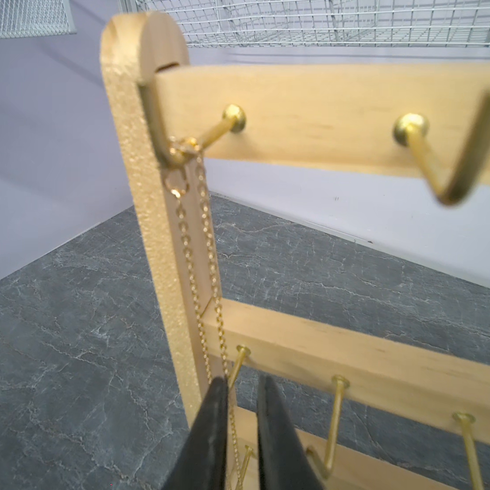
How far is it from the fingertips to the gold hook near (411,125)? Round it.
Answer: 3 inches away.
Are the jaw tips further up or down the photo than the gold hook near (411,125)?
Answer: In the photo, the jaw tips appear further down.
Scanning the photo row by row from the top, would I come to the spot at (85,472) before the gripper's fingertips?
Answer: No.
